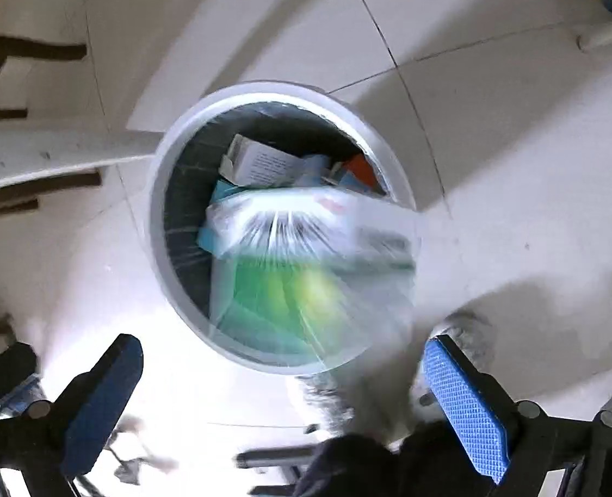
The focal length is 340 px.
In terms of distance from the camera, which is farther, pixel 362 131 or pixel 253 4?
pixel 253 4

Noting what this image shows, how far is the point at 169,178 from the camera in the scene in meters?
0.281

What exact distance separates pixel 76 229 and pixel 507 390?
3.158 feet

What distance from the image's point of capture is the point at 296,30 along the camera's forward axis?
0.421 m

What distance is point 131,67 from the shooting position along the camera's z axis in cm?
52.3

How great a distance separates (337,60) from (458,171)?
0.746ft

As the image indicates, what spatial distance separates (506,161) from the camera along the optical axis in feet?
1.257

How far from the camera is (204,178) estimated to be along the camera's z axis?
12.02 inches

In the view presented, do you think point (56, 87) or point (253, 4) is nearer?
point (253, 4)

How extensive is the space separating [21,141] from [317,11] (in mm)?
435

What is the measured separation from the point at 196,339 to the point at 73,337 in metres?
0.511

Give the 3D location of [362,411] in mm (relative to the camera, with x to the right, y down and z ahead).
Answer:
(94, 262, 489)

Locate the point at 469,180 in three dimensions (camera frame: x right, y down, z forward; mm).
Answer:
(221, -89, 406)

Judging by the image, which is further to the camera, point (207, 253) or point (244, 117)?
point (207, 253)

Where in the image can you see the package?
(313,263)

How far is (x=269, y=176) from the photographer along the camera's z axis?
291 mm

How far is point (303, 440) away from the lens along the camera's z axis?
59.8 centimetres

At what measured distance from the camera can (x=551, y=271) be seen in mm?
392
